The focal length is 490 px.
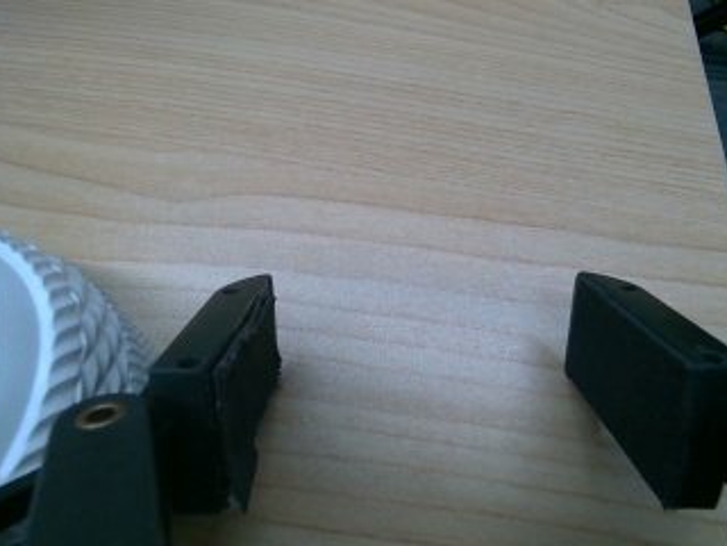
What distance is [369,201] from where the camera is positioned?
0.445ft

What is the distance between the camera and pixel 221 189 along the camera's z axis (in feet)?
0.456

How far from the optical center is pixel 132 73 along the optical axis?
16.3 cm

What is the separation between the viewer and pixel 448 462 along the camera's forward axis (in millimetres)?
102

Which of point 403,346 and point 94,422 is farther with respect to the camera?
point 403,346

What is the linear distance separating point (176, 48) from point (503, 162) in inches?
4.56

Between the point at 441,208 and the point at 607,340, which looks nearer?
the point at 607,340

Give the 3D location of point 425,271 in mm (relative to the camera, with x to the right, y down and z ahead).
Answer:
(16, 0, 124)

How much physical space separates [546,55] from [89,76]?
15.1 cm

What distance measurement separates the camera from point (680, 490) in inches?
2.59

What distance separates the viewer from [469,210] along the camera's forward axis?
0.436 feet

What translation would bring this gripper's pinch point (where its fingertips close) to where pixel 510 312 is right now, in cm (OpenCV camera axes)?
(2.3, 0.1, 0.6)

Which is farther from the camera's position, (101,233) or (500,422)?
(101,233)

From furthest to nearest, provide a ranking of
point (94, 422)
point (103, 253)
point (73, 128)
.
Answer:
point (73, 128) → point (103, 253) → point (94, 422)

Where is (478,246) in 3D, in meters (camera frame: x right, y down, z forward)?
(0.030, -0.007, 0.127)

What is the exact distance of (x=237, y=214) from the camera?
0.135 meters

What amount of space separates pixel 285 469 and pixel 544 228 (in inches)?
3.43

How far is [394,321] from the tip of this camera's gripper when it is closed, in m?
0.008

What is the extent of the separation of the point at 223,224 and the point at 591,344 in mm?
95

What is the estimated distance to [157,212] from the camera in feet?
0.445

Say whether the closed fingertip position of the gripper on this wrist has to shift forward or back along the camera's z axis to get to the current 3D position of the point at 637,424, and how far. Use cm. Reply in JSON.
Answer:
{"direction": "back", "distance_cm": 3.9}

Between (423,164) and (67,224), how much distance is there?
99 millimetres

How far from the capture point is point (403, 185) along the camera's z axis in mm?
138

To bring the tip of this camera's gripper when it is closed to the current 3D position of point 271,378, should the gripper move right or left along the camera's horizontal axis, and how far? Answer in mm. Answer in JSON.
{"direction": "left", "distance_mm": 32}

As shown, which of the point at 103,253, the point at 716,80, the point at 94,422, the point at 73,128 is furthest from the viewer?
the point at 716,80

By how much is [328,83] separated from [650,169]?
101 mm

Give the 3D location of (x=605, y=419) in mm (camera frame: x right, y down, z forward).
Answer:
(42, 25, 83)
